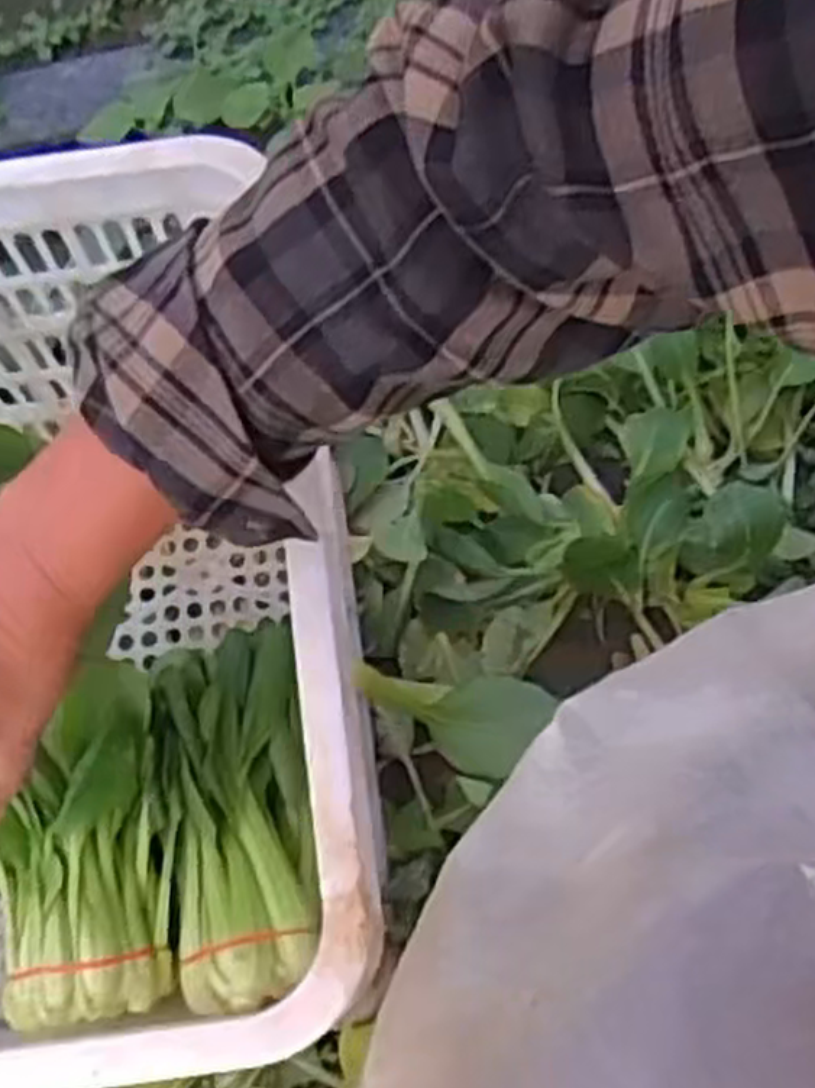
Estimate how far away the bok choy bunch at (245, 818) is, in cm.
68.2
